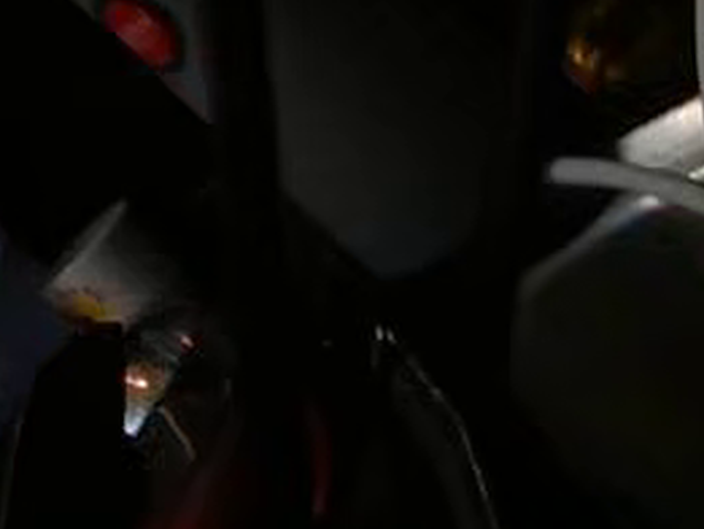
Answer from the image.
Going straight from the surface at column 155, row 58 to the surface at column 656, row 165 covers 19.4 cm.
Going straight from the surface at column 583, row 47 to the surface at column 111, row 225 covers 35.6 cm.
Going straight from the surface at column 365, row 106 to the surface at column 373, row 246 covers 6.7 cm.
The range from the camera to the surface at column 111, row 225 is 69.9 cm.
